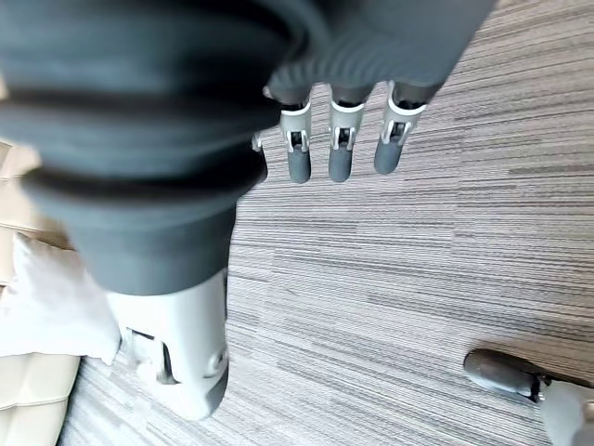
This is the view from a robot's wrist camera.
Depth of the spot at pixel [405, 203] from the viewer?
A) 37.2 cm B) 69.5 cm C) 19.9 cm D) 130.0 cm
B)
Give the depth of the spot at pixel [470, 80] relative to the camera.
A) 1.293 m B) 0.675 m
B)
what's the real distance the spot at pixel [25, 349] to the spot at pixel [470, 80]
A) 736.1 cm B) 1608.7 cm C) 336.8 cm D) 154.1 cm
D)
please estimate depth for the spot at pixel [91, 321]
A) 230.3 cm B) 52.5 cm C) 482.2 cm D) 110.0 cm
D)
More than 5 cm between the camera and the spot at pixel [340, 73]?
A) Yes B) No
A)
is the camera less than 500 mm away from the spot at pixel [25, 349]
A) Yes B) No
B)
